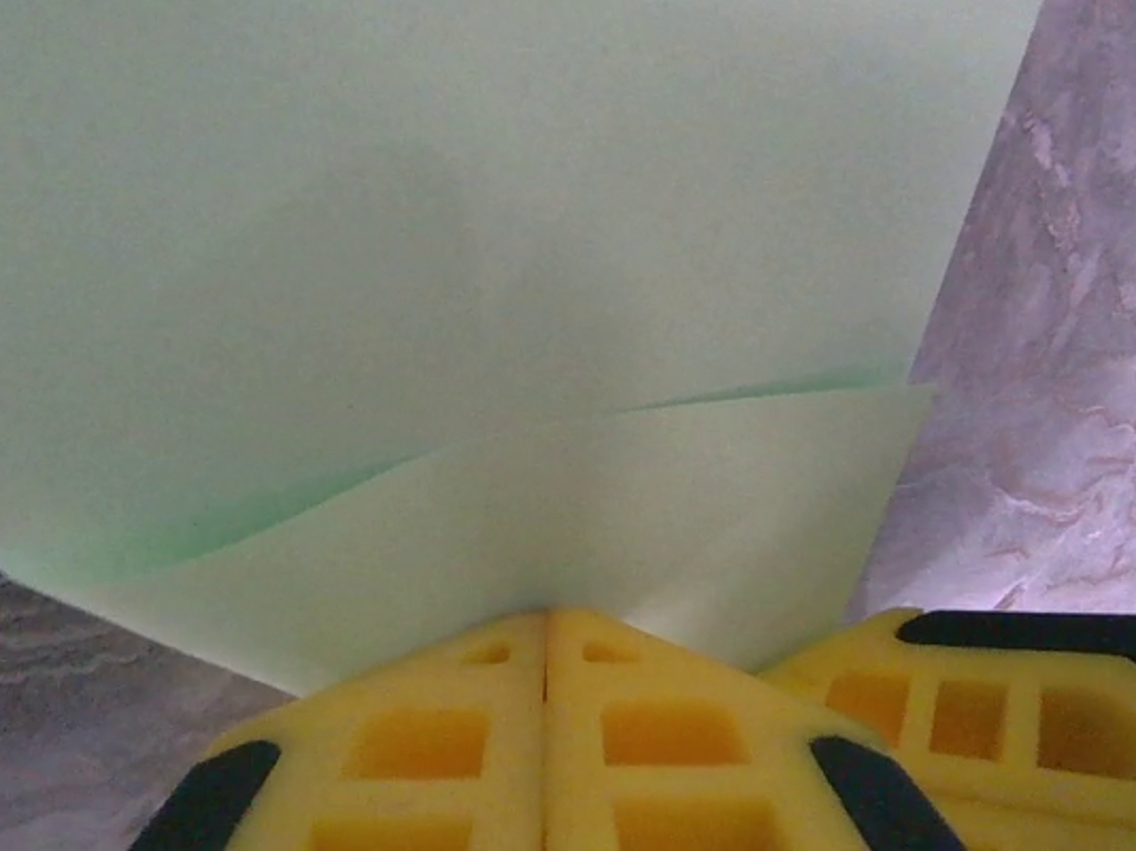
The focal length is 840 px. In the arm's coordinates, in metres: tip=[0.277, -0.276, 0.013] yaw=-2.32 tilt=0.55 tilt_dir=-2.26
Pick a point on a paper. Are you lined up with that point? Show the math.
Paper: at (349, 154)
Where the gripper would land: (539, 655)
Offset right in the picture: about -0.018 m
Offset up in the picture: about 0.058 m
Picture right, in the arm's axes = (cos(yaw), sin(yaw)) = (cos(-2.32), sin(-2.32)) = (-0.681, -0.732)
Picture up, in the arm's axes = (-sin(yaw), cos(yaw)) = (0.732, -0.681)
Move = offset right * picture right + offset up * picture up = -0.018 * (-0.681, -0.732) + 0.058 * (0.732, -0.681) = (0.055, -0.026) m
New position = tip + move = (0.277, -0.276) + (0.055, -0.026) = (0.332, -0.302) m
Distance to move = sqrt(0.055^2 + (-0.026)^2) = 0.061 m
Lined up (within 0.02 m)? 0.061 >= 0.02, so no
